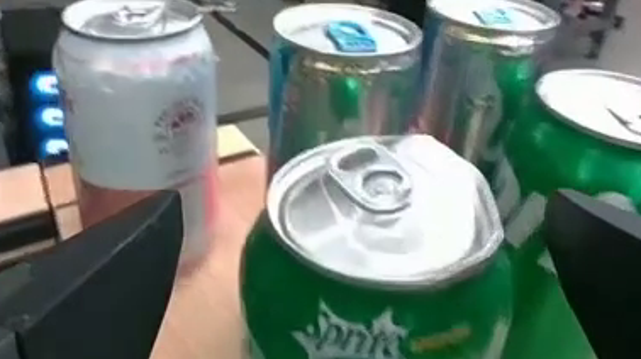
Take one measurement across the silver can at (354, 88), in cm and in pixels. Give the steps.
Real span ≈ 5.1 cm
Opposite edges: (271, 86), (418, 91)
Span in the image = sqrt((418 - 271)^2 + (91 - 86)^2) = 147 px
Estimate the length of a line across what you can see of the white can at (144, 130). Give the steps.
Real span ≈ 6.0 cm
Opposite edges: (65, 130), (214, 130)
Span in the image = 214 - 65 = 149 px
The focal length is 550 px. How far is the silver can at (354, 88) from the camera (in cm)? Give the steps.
Distance = focal length * real span / span in the image = 550 * 5.1 / 147 = 19.1 cm
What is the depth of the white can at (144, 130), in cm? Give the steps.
Distance = focal length * real span / span in the image = 550 * 6.0 / 149 = 22.1 cm
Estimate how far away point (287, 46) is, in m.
0.18
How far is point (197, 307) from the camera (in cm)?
24.8
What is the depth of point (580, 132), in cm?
16.7
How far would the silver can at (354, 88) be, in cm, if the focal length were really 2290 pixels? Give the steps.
Distance = focal length * real span / span in the image = 2290 * 5.1 / 147 = 79.4 cm
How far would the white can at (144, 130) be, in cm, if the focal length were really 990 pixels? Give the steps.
Distance = focal length * real span / span in the image = 990 * 6.0 / 149 = 39.9 cm
